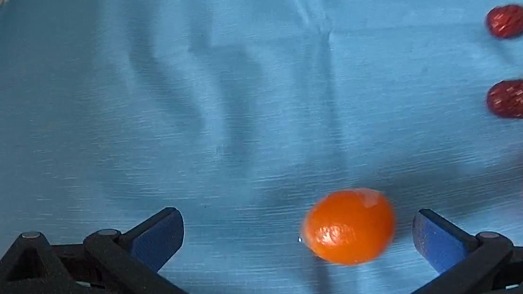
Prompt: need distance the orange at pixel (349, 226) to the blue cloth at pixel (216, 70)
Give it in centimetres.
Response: 11

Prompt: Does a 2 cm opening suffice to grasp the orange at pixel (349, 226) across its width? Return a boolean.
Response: False

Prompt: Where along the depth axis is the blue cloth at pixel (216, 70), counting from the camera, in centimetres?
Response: 19

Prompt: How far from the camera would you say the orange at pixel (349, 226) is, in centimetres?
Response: 14

